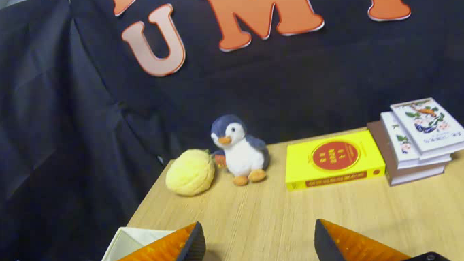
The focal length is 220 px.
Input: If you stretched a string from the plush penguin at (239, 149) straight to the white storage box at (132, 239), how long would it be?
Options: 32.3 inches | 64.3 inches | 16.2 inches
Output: 16.2 inches
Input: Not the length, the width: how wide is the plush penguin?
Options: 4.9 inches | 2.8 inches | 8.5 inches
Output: 4.9 inches
